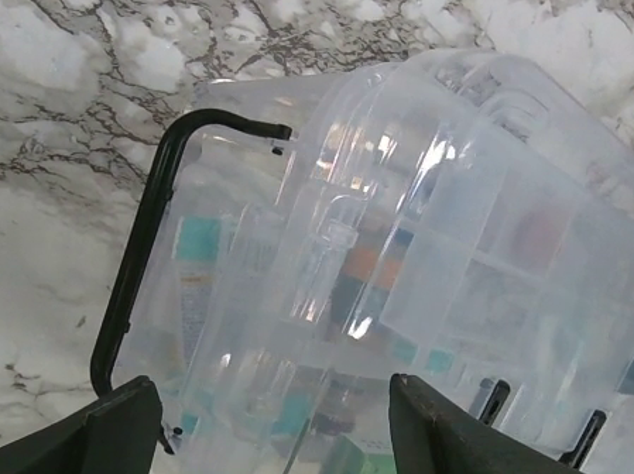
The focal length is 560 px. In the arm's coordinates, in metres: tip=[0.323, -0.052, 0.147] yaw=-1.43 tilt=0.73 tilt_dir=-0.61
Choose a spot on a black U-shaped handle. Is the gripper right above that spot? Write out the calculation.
Black U-shaped handle: pixel (167, 162)
Spot straight below the gripper: (272, 386)
Error right in the picture ≈ -0.003 m
Error up in the picture ≈ 0.054 m
Picture right, in the arm's axes = (cos(yaw), sin(yaw)) = (cos(-1.43), sin(-1.43)) = (0.140, -0.990)
Picture up, in the arm's axes = (-sin(yaw), cos(yaw)) = (0.990, 0.140)
Move = error right * picture right + error up * picture up = -0.003 * (0.140, -0.990) + 0.054 * (0.990, 0.140) = (0.053, 0.011) m
Target = tip + move = (0.323, -0.052) + (0.053, 0.011) = (0.376, -0.041) m
Length of the move = sqrt(0.053^2 + 0.011^2) = 0.054 m
Lined up (within 0.02 m)? 0.054 >= 0.02, so no
